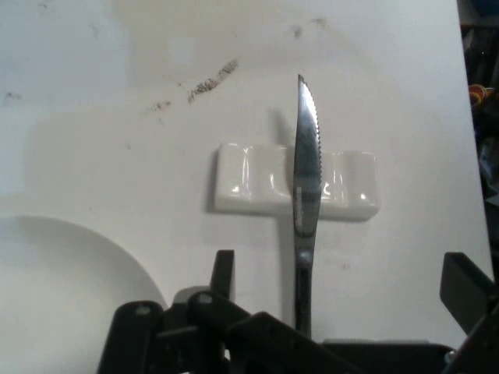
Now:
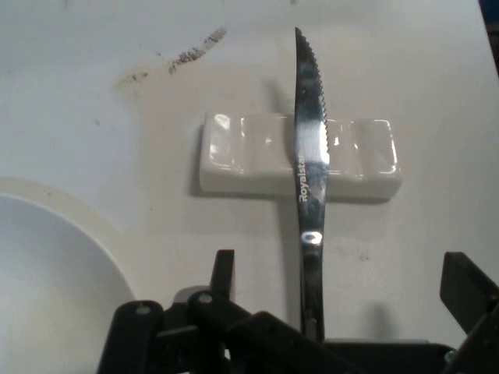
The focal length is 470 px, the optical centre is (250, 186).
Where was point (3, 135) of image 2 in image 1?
[50, 157]
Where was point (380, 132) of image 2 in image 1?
[367, 163]
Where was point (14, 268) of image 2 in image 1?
[66, 273]
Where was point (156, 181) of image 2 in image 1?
[178, 199]
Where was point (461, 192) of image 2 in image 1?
[430, 214]
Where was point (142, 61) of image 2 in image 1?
[165, 90]
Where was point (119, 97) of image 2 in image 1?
[146, 124]
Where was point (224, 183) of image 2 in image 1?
[235, 204]
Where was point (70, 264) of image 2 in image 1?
[112, 272]
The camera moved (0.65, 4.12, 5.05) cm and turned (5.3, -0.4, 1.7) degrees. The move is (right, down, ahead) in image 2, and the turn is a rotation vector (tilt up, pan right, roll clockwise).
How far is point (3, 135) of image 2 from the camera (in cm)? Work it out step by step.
Match in image 1: (50, 157)
Lens distortion: small
With the camera's turn undone = (50, 157) rotated by (-5.3, 0.4, -1.7) degrees = (54, 206)
Disparity in y = 206 - 135 = 71 px
Pixels from centre = 206 - 186 = 20 px
Depth = (focal length * move down - pixels from centre * move ahead) / disparity = (470 * 4.12 - 20 * 5.05) / 71 = (1936.4 - 101) / 71 = 1835.4 / 71 = 25.9 cm
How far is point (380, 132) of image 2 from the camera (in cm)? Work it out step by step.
Match in image 1: (367, 163)
Lens distortion: small
With the camera's turn undone = (367, 163) rotated by (-5.3, 0.4, -1.7) degrees = (370, 203)
Disparity in y = 203 - 132 = 71 px
Pixels from centre = 203 - 186 = 17 px
Depth = (focal length * move down - pixels from centre * move ahead) / disparity = (470 * 4.12 - 17 * 5.05) / 71 = (1936.4 - 85.85) / 71 = 1850.55 / 71 = 26.1 cm
